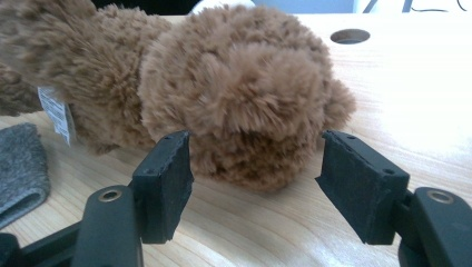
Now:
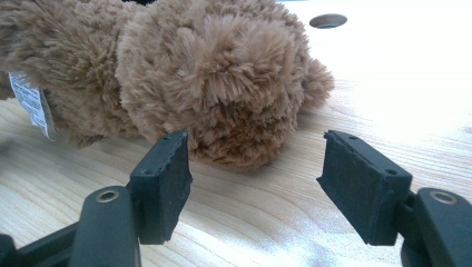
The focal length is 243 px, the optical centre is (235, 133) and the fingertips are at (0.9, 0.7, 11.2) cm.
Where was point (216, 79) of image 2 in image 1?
[239, 109]
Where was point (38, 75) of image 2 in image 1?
[65, 90]
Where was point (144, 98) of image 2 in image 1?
[165, 120]
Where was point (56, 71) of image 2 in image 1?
[82, 88]
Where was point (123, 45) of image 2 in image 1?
[146, 65]
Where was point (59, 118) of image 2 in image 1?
[81, 127]
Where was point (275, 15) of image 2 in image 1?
[300, 41]
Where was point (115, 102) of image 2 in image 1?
[135, 117]
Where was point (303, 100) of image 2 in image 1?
[323, 123]
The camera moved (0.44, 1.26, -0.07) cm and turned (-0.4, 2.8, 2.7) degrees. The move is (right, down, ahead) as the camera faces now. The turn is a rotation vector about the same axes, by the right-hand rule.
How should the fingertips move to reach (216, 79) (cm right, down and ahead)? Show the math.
In image 1: (239, 109)
Lens distortion: small
With the camera's turn undone = (239, 109) rotated by (0.4, -2.8, -2.7) degrees = (226, 107)
Shift in y = 107 - 79 = 28 px
Pixels from centre = 107 - 133 = -26 px
Depth = (focal length · move down - pixels from centre · move ahead) / shift = (243 · 1.26 - (-26) · (-0.07)) / 28 = (306.18 - 1.82) / 28 = 304.36 / 28 = 10.9 cm
Right of the camera = (x - centre x) · depth / focal length = (216 - 235) · 10.9 / 243 = -0.9 cm
Down from the camera = (y - centre y) · depth / focal length = (79 - 133) · 10.9 / 243 = -2.4 cm
Offset = (right, down, depth) - fingertips = (-0.9, -2.4, 10.9) - (0.9, 0.7, 11.2) = (-1.8, -3.1, -0.3) cm
Would closing now pinch that exact spot? no
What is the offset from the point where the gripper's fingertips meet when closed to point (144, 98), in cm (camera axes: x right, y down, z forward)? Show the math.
In image 1: (165, 120)
Lens distortion: small
With the camera's turn undone = (165, 120) rotated by (0.4, -2.8, -2.7) degrees = (151, 122)
Shift in y = 122 - 98 = 24 px
Pixels from centre = 122 - 133 = -11 px
Depth = (focal length · move down - pixels from centre · move ahead) / shift = (243 · 1.26 - (-11) · (-0.07)) / 24 = (306.18 - 0.77) / 24 = 305.41 / 24 = 12.7 cm
Right of the camera = (x - centre x) · depth / focal length = (144 - 235) · 12.7 / 243 = -4.8 cm
Down from the camera = (y - centre y) · depth / focal length = (98 - 133) · 12.7 / 243 = -1.8 cm
Offset = (right, down, depth) - fingertips = (-4.8, -1.8, 12.7) - (0.9, 0.7, 11.2) = (-5.7, -2.5, 1.5) cm
Would closing now pinch that exact spot? no
